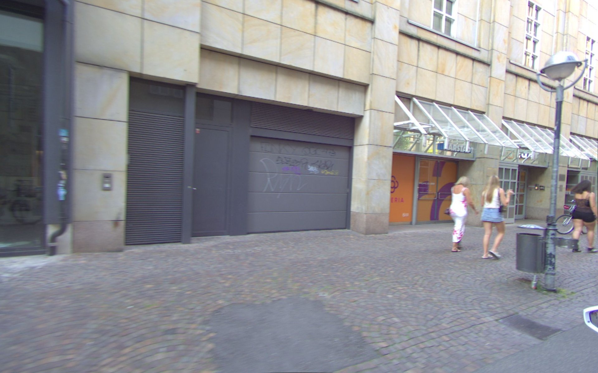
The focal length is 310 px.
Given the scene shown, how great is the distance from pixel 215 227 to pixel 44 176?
3.17 m

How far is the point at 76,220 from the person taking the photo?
17.0ft

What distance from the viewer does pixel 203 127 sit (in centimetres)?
667

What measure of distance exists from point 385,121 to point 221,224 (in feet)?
16.6

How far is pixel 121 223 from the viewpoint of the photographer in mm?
5546

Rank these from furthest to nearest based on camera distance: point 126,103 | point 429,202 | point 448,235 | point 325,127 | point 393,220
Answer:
1. point 429,202
2. point 393,220
3. point 325,127
4. point 448,235
5. point 126,103

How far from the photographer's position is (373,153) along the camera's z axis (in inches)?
325

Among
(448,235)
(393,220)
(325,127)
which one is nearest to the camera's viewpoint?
(448,235)

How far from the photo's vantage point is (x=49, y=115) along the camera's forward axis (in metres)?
4.82

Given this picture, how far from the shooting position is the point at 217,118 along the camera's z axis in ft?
22.7

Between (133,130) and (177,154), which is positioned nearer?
(133,130)

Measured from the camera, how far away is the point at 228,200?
23.3 feet

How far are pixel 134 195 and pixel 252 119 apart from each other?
9.88ft

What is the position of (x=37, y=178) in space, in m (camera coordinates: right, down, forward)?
(-4.17, -0.16, 4.83)

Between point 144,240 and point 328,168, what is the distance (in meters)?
4.83

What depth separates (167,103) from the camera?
6122 millimetres

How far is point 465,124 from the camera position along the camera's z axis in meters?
9.68

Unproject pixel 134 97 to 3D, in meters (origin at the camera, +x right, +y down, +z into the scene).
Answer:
(-3.16, -1.66, 5.80)

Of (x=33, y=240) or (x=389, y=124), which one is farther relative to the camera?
(x=389, y=124)

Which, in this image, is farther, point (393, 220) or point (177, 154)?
point (393, 220)

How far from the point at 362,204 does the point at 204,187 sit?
4083 mm

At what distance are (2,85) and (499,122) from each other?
19.2m

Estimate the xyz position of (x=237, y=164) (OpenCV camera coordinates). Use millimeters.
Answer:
(-1489, -544, 7162)
